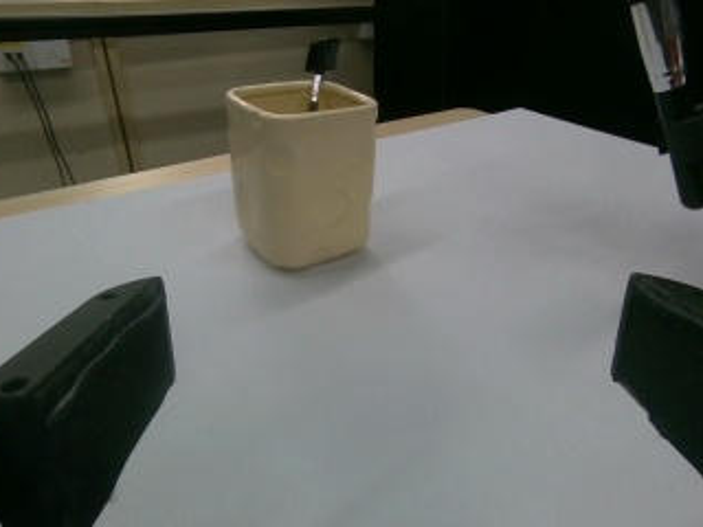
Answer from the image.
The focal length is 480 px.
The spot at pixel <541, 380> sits 25.4 cm from the camera.
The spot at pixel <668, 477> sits 20.9 cm from the camera.
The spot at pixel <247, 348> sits 26.7 cm from the camera.
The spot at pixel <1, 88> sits 116.3 cm from the camera.
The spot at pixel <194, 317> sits 28.8 cm from the camera.
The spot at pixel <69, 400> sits 6.1 cm from the camera.
